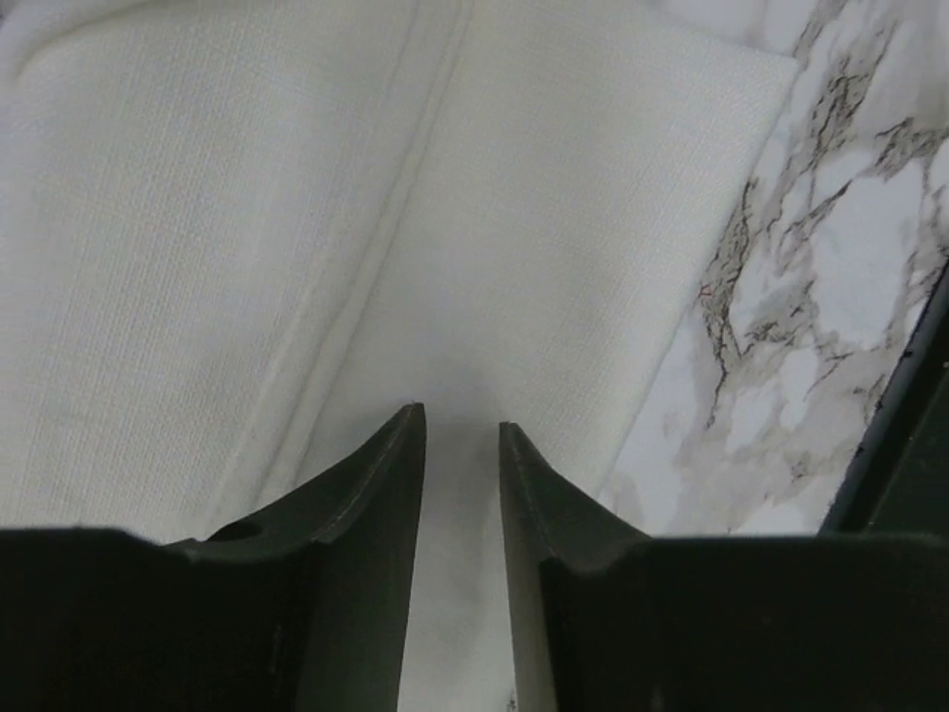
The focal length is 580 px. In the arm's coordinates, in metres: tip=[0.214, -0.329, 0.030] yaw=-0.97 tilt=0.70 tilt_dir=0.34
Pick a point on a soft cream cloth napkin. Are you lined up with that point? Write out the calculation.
Soft cream cloth napkin: at (291, 218)
Going straight down, the gripper lands at: (447, 425)
Error right in the picture ≈ -0.035 m
Error up in the picture ≈ 0.055 m
Picture right, in the arm's axes = (cos(yaw), sin(yaw)) = (cos(-0.97), sin(-0.97)) = (0.565, -0.825)
Picture up, in the arm's axes = (-sin(yaw), cos(yaw)) = (0.825, 0.565)
Move = error right × picture right + error up × picture up = -0.035 × (0.565, -0.825) + 0.055 × (0.825, 0.565) = (0.026, 0.060) m
New position = tip + move = (0.214, -0.329) + (0.026, 0.060) = (0.240, -0.269) m
Length of the move = √(0.026² + 0.060²) = 0.065 m
Lined up (within 0.02 m)? 0.065 ≥ 0.02, so no
